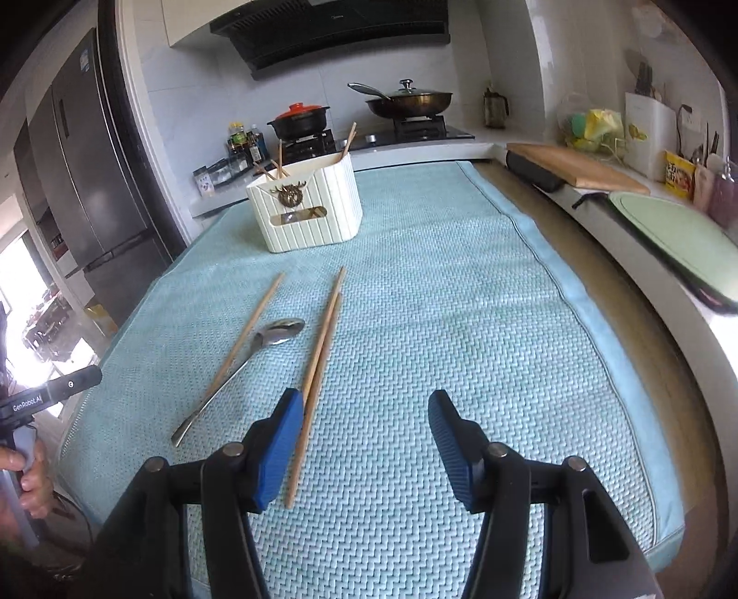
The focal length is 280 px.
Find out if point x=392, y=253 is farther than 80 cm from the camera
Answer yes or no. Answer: No
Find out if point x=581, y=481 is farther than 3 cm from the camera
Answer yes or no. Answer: Yes
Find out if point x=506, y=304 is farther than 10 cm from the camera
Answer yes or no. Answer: Yes
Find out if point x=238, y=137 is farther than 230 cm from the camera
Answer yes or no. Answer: No
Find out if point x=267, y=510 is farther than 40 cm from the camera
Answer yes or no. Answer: No
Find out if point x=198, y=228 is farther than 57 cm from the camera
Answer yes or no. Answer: Yes
